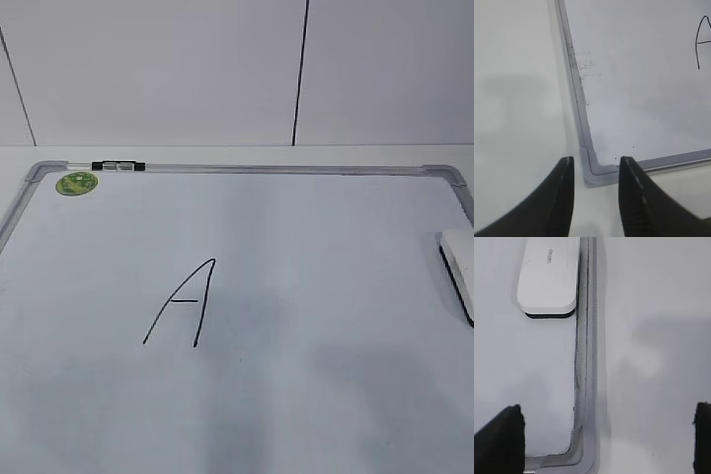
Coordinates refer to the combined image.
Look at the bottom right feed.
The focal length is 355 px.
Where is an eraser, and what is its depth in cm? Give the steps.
Pixel: (549, 270)
Endpoints: (520, 269), (577, 273)
Size in pixels = sqrt((577 - 520)**2 + (273 - 269)**2) = 57 px
Real size ~ 6.1 cm
Depth = focal length * real size / size in pixels = 355 * 6.1 / 57 = 38.0 cm
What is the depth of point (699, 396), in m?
0.328
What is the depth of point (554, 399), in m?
0.316
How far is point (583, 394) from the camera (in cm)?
31.9
